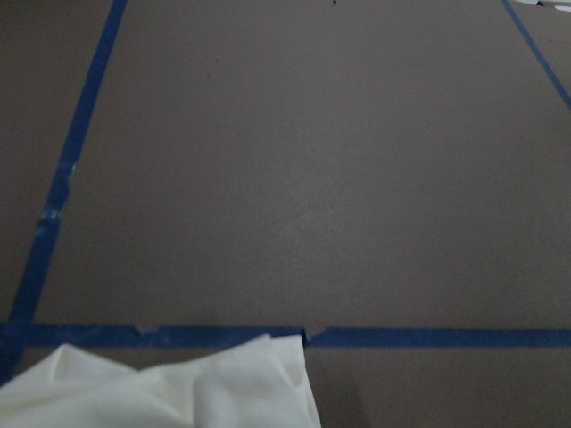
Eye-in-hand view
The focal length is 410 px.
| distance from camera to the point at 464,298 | 0.232 meters |
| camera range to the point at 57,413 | 0.155 meters |
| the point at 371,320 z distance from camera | 0.212 meters |
